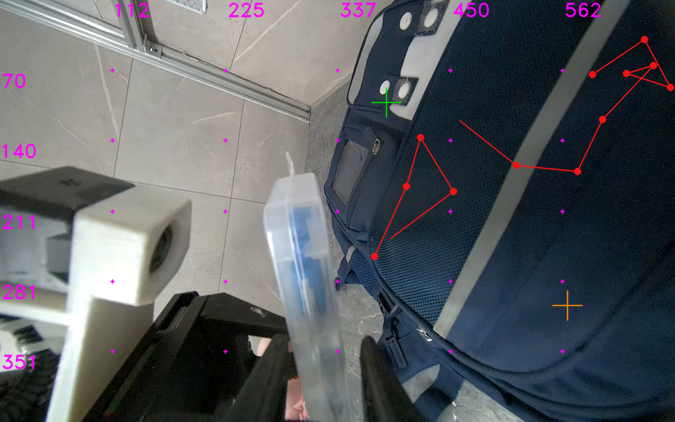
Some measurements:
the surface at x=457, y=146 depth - 7 inches
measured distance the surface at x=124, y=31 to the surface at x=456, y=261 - 27 inches
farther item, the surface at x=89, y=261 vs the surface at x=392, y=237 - The surface at x=392, y=237
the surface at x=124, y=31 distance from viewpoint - 19 inches
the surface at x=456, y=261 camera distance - 6 inches
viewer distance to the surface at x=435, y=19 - 9 inches
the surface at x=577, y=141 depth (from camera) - 5 inches
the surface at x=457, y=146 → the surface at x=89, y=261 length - 8 inches
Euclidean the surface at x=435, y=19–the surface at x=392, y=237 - 8 inches
